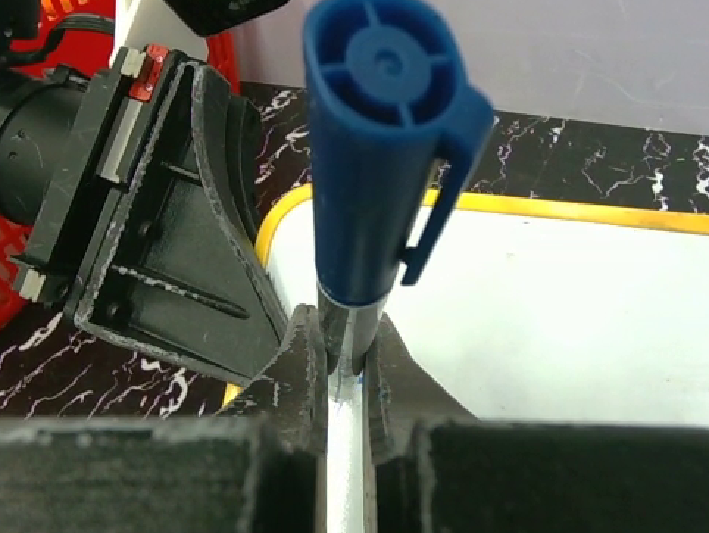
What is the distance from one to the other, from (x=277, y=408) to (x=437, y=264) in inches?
4.54

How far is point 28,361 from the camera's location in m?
0.43

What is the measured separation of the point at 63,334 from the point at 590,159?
0.46 m

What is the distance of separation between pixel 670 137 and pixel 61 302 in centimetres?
52.1

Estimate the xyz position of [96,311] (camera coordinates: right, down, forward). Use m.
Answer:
(-0.086, 0.015, 0.193)

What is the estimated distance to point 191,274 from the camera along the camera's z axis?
202 millimetres

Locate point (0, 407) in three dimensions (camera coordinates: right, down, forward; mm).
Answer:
(-248, 98, 403)

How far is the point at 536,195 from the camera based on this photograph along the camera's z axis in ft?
1.60

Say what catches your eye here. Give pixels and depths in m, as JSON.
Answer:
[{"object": "marker", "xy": [374, 189], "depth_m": 0.054}]

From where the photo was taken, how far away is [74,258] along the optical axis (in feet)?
0.65

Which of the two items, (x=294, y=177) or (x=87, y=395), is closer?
(x=87, y=395)

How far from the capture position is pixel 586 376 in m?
0.17

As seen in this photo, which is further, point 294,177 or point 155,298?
point 294,177

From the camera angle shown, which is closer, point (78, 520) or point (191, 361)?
point (78, 520)

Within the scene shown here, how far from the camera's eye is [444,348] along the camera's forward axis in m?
0.19

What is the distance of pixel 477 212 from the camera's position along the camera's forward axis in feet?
0.61

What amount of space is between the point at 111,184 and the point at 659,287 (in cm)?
17.9

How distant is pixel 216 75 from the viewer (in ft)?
0.66
